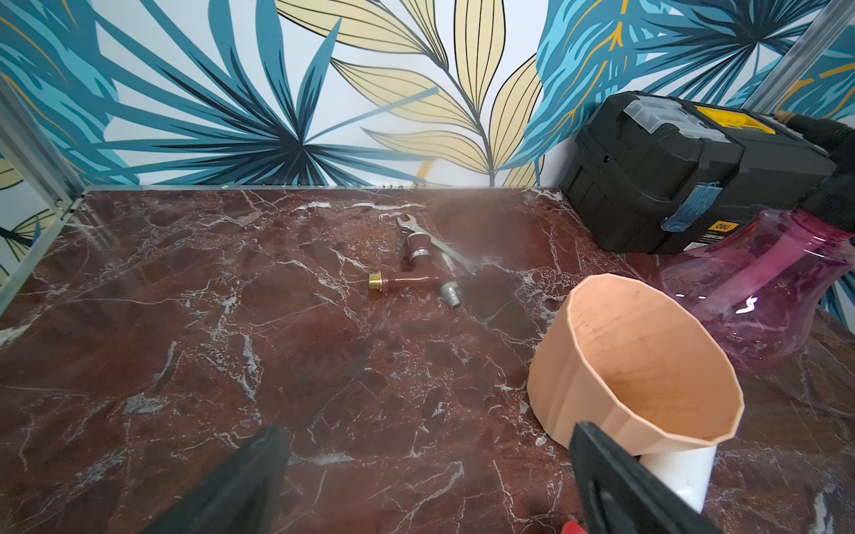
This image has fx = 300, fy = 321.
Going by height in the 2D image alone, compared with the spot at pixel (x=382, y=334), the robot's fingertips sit lower.
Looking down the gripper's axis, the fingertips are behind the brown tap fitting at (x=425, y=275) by 273 millimeters.
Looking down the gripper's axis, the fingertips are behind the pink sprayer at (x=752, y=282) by 222 millimeters.
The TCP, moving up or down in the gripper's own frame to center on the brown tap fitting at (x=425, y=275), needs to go 94 millimeters down.
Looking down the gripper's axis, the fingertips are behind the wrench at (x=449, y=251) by 340 millimeters.
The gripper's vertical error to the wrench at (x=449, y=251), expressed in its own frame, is 93 millimeters down.
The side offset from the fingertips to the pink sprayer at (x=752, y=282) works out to 358 millimeters right.
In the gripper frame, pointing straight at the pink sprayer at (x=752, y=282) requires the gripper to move down.
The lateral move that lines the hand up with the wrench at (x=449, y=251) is 34 millimeters right.
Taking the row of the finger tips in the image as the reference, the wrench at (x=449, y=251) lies above it.
